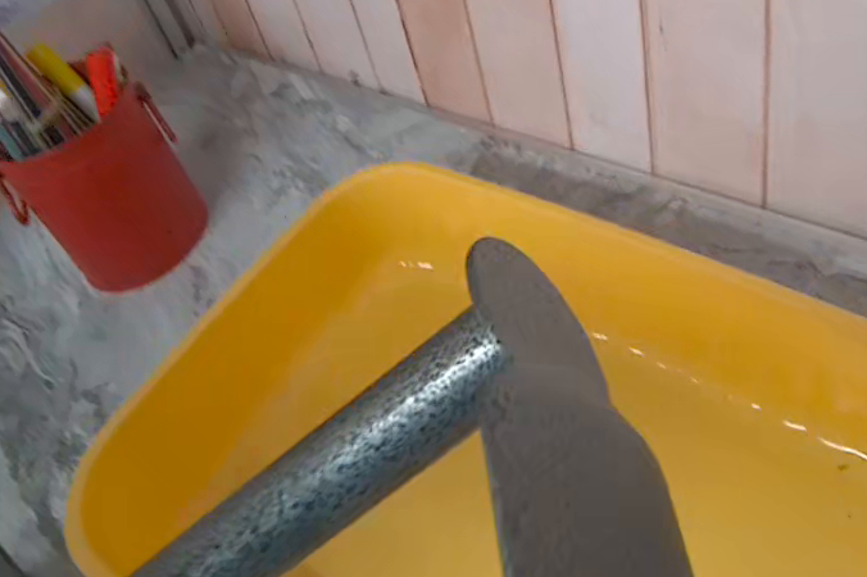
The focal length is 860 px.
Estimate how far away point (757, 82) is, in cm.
50.1
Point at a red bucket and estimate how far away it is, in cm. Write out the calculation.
Position in the image: (110, 192)
Endpoints: (74, 137), (146, 283)
Apparent size = √((146 - 74)² + (283 - 137)²) = 163 px
Actual size ≈ 10.7 cm
Distance = focal length × actual size / apparent size = 860 × 10.7 / 163 = 56.5 cm
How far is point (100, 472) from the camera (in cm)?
40.1
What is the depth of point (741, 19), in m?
0.48
